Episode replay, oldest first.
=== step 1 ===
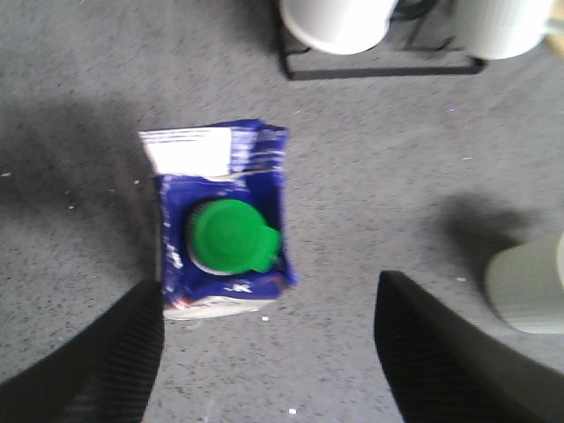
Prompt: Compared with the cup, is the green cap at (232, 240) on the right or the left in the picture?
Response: Left.

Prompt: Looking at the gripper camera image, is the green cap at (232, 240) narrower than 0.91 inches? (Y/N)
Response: N.

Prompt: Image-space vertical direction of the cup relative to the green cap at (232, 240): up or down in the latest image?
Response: Up.

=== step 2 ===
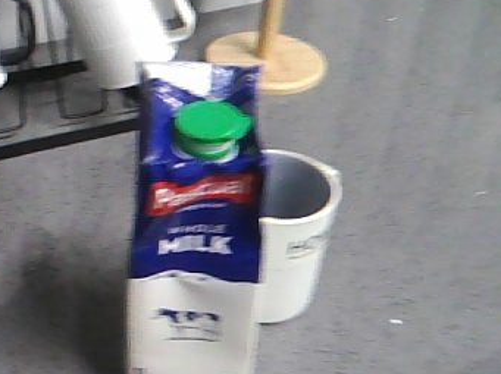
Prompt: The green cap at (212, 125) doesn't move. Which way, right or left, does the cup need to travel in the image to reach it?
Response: Right.

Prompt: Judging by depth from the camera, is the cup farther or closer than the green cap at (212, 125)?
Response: Farther.

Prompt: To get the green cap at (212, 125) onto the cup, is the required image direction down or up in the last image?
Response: Up.

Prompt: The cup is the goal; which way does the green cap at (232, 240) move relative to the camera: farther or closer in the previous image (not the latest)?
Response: Farther.

